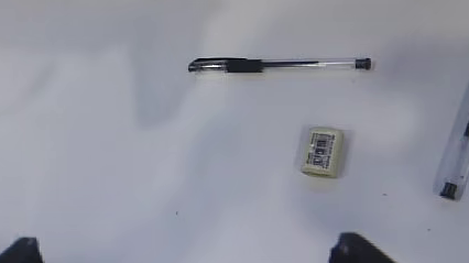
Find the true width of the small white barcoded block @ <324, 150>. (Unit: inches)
About 0.9in.
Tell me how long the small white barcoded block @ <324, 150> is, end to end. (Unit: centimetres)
Approximately 3.4cm.
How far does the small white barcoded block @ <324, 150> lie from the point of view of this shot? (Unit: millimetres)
About 366mm from the camera.
